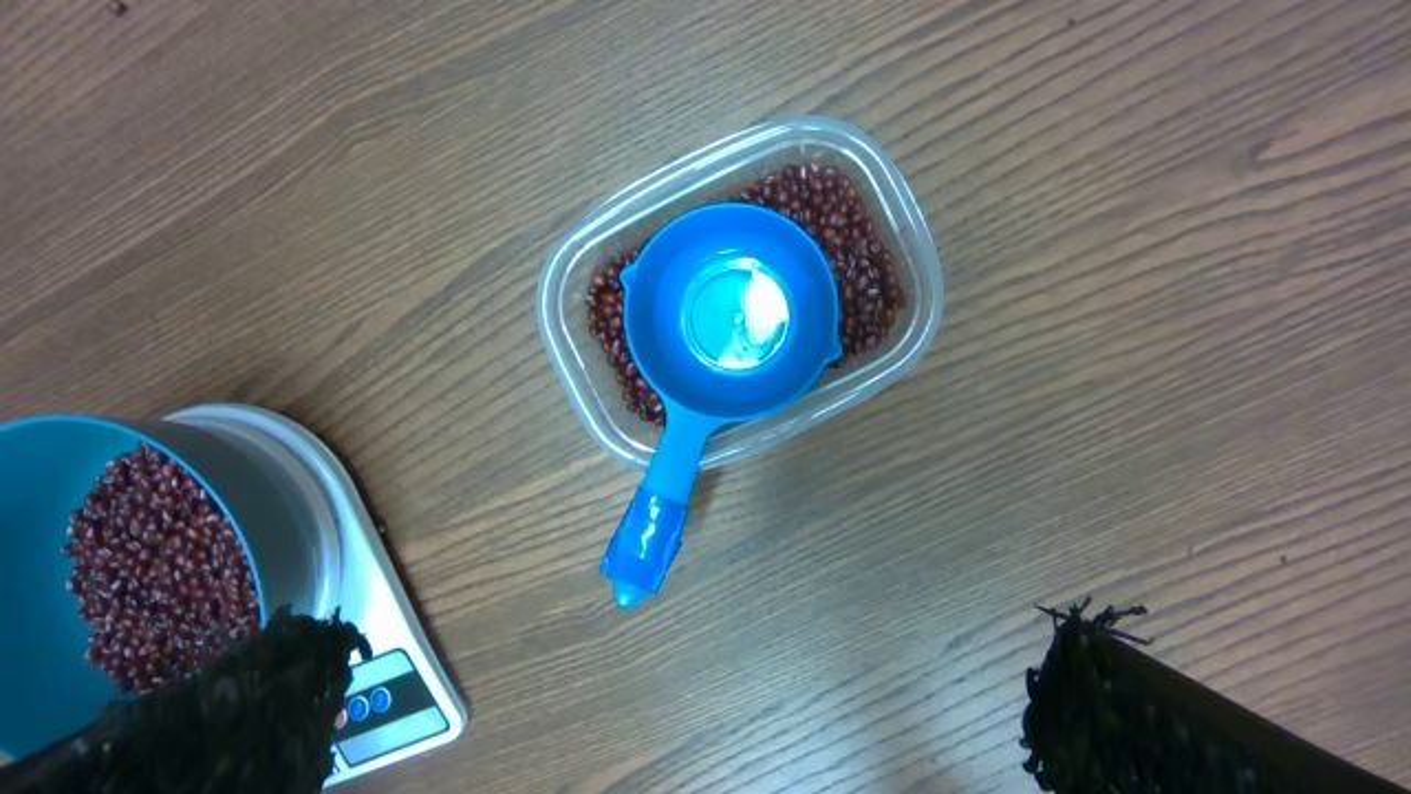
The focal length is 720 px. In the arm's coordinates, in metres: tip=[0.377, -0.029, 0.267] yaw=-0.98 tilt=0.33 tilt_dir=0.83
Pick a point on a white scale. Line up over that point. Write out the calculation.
White scale: pixel (404, 706)
Going straight down, the gripper lands at: (739, 426)
Gap right in the picture ≈ -0.182 m
Gap up in the picture ≈ -0.168 m
Picture right, in the arm's axes = (cos(yaw), sin(yaw)) = (cos(-0.98), sin(-0.98)) = (0.557, -0.830)
Picture up, in the arm's axes = (-sin(yaw), cos(yaw)) = (0.830, 0.557)
Move = gap right × picture right + gap up × picture up = -0.182 × (0.557, -0.830) + (-0.168) × (0.830, 0.557) = (-0.241, 0.057) m
Goal = tip + move = (0.377, -0.029) + (-0.241, 0.057) = (0.136, 0.028) m
Distance to move = √((-0.241)² + 0.057²) = 0.248 m
Already lined up (within 0.02 m)? 0.248 ≥ 0.02, so no
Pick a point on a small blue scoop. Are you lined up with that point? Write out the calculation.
Small blue scoop: pixel (728, 283)
Going straight down, the gripper lands at: (739, 426)
Gap right in the picture ≈ -0.006 m
Gap up in the picture ≈ 0.059 m
Picture right, in the arm's axes = (cos(yaw), sin(yaw)) = (cos(-0.98), sin(-0.98)) = (0.557, -0.830)
Picture up, in the arm's axes = (-sin(yaw), cos(yaw)) = (0.830, 0.557)
Move = gap right × picture right + gap up × picture up = -0.006 × (0.557, -0.830) + 0.059 × (0.830, 0.557) = (0.046, 0.038) m
Goal = tip + move = (0.377, -0.029) + (0.046, 0.038) = (0.423, 0.009) m
Distance to move = √(0.046² + 0.038²) = 0.060 m
Lined up (within 0.02 m)? 0.060 ≥ 0.02, so no
